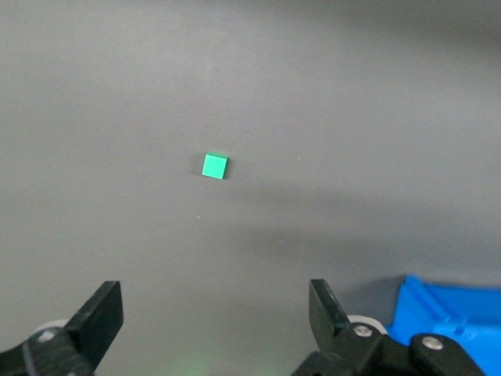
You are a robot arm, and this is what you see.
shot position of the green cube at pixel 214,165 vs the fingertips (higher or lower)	Higher.
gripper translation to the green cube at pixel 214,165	Left: 28 millimetres, up: 52 millimetres and forward: 388 millimetres.
